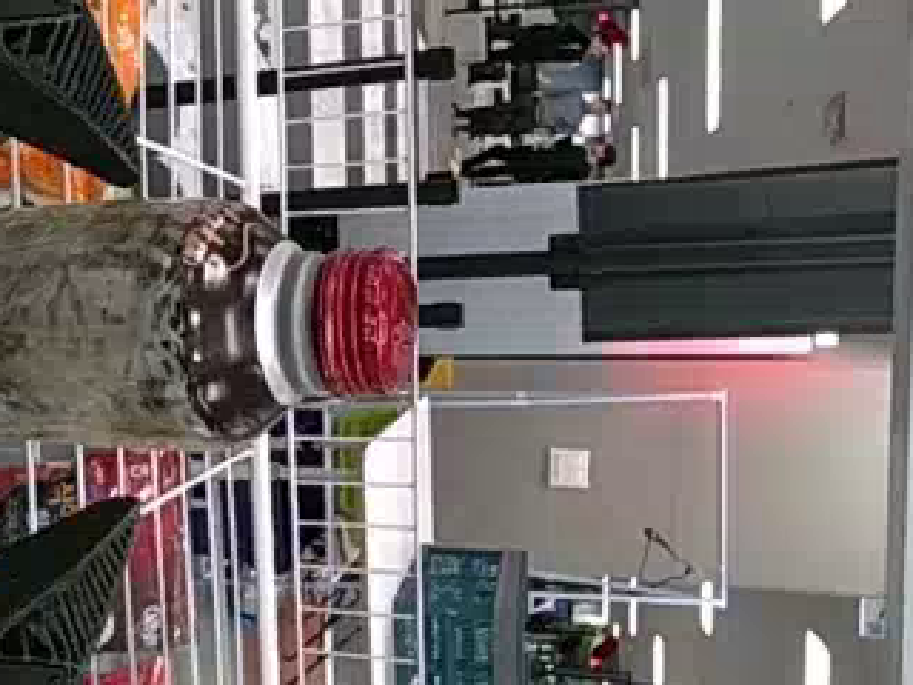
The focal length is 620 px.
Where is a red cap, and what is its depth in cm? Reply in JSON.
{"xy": [366, 298], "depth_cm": 14.3}
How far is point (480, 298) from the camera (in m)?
2.002
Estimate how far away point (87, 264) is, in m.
0.139
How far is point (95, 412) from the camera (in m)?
0.146
